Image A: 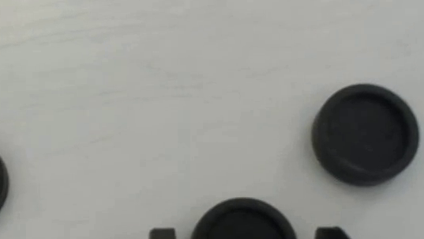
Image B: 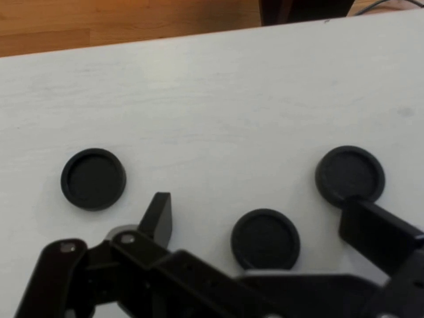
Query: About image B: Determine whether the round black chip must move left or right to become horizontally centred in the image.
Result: left
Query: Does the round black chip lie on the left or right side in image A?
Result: right
